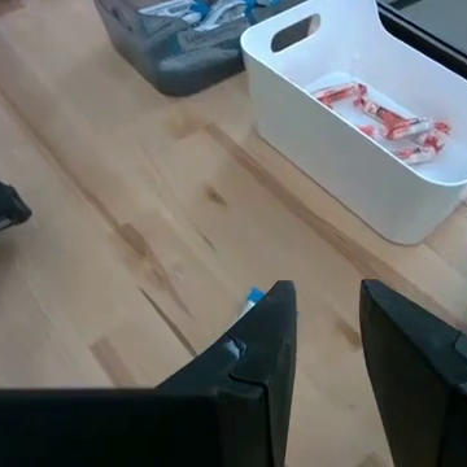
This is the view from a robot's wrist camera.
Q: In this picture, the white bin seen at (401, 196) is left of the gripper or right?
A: Right, as far as I can tell.
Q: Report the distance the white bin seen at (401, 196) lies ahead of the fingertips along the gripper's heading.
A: 15.9 cm in the pointing direction.
